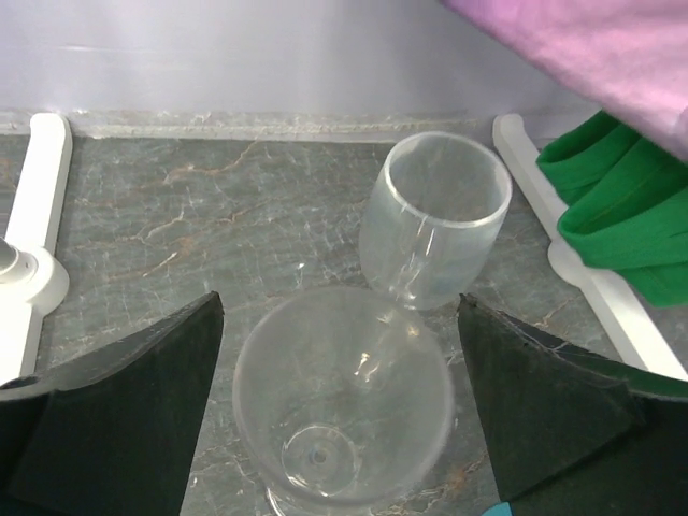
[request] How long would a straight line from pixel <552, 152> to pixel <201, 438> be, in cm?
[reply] 31.7 cm
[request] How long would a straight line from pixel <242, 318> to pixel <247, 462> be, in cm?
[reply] 10.6 cm
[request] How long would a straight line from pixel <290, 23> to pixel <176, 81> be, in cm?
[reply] 12.2 cm
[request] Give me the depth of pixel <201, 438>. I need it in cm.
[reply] 28.2 cm
